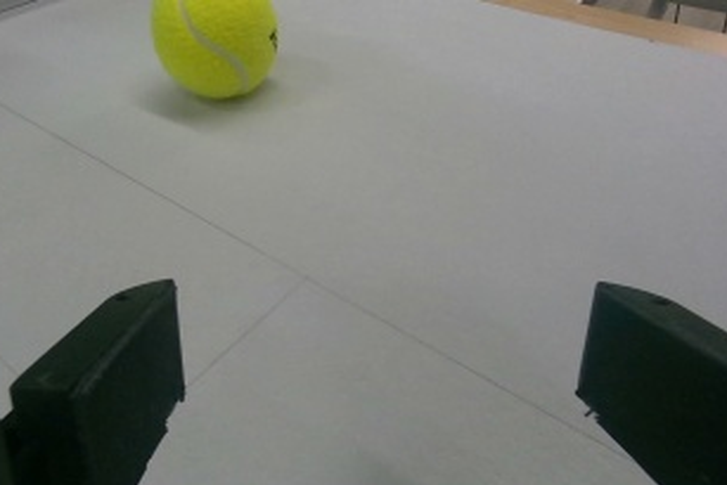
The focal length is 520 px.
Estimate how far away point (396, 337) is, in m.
0.180
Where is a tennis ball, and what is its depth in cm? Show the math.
Position in the image: (214, 34)
Edge pixels: (157, 49), (275, 49)
Apparent size = 275 - 157 = 118 px
True size ~ 6.0 cm
Depth = focal length * true size / apparent size = 520 * 6.0 / 118 = 26.4 cm
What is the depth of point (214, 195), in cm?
23.5
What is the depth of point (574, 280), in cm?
19.7
